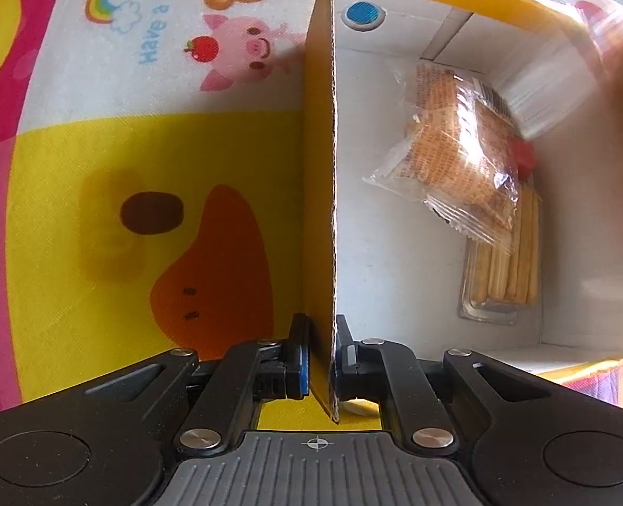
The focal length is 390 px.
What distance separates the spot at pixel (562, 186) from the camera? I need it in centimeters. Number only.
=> 18.2
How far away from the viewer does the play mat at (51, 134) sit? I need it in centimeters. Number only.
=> 17.8
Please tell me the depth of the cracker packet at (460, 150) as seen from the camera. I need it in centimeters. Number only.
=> 17.8
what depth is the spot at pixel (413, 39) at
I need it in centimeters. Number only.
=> 18.2
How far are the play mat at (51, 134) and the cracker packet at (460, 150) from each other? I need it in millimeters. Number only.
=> 216
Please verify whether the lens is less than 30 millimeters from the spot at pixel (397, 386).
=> no
